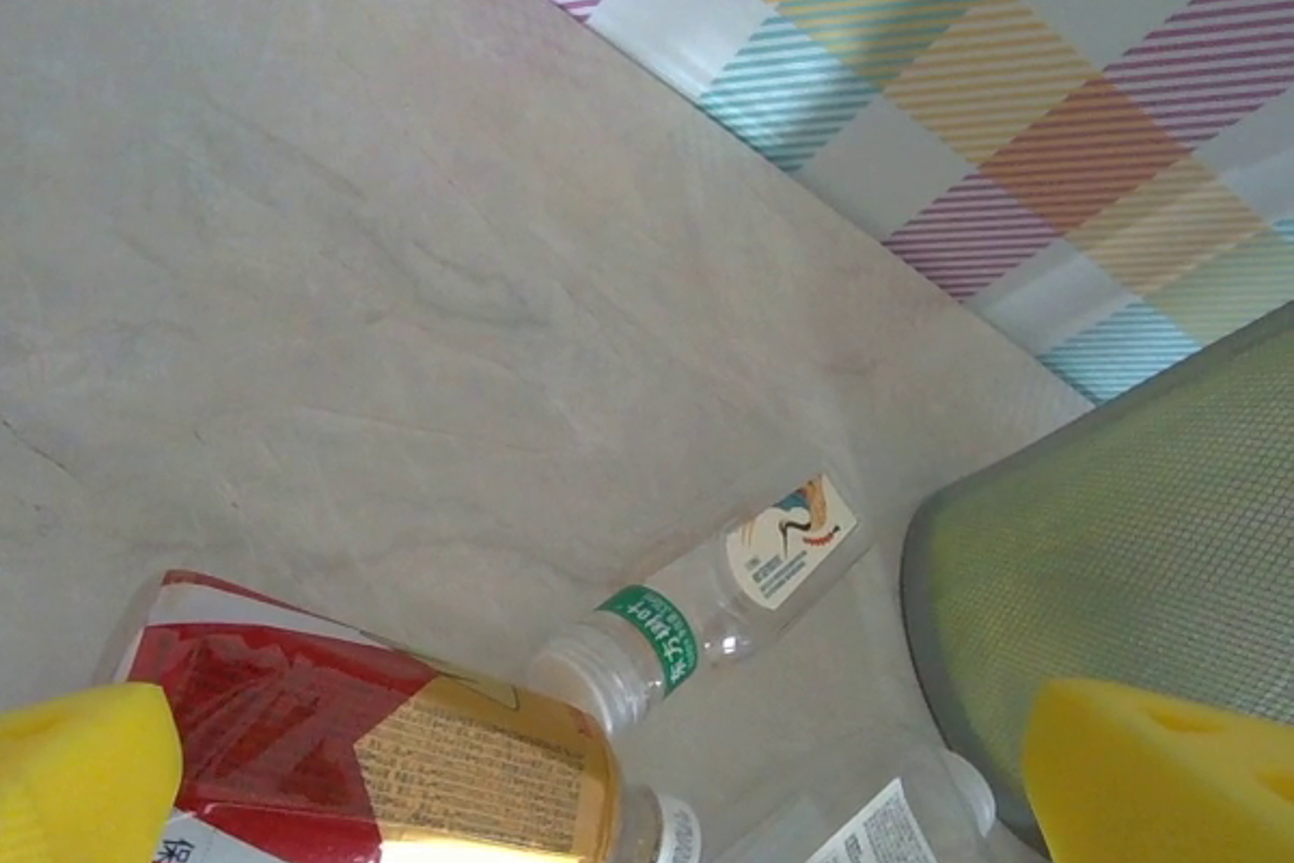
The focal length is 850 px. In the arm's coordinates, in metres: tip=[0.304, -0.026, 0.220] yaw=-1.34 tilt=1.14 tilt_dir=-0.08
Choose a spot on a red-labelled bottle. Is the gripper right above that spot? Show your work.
Red-labelled bottle: pixel (367, 771)
Going straight down, the gripper lands at: (259, 857)
Error right in the image ≈ 0.021 m
Error up in the image ≈ 0.020 m
Image right, in the arm's axes = (cos(yaw), sin(yaw)) = (cos(-1.34), sin(-1.34)) = (0.229, -0.973)
Image up, in the arm's axes = (-sin(yaw), cos(yaw)) = (0.973, 0.229)
Move = error right · image right + error up · image up = 0.021 · (0.229, -0.973) + 0.020 · (0.973, 0.229) = (0.024, -0.016) m
New position = tip + move = (0.304, -0.026) + (0.024, -0.016) = (0.328, -0.042) m
Length of the move = √(0.024² + (-0.016)²) = 0.029 m
Lined up (within 0.02 m)? 0.029 ≥ 0.02, so no
